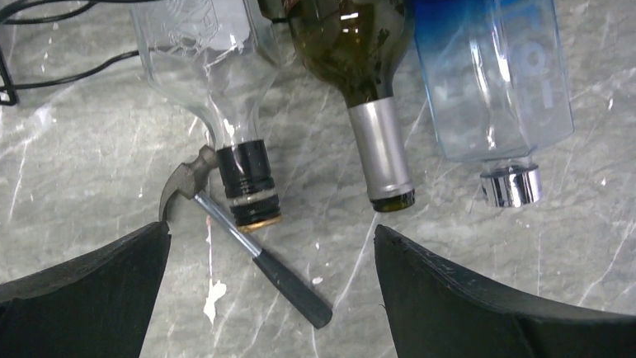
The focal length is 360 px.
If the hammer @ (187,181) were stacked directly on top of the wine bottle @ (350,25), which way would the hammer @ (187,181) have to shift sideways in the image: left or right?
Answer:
Right
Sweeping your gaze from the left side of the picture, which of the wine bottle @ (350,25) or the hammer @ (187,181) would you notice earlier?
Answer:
The hammer
